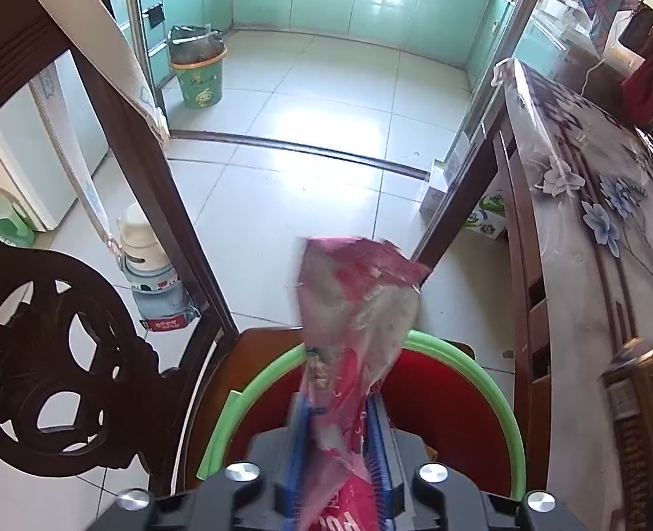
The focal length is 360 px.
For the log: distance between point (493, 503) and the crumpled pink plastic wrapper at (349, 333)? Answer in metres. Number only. 0.061
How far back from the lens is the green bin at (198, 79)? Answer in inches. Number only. 55.1
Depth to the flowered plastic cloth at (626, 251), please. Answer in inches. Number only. 10.3
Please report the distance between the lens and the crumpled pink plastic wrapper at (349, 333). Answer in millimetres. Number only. 100
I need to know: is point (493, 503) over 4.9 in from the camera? No
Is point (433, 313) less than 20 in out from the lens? No
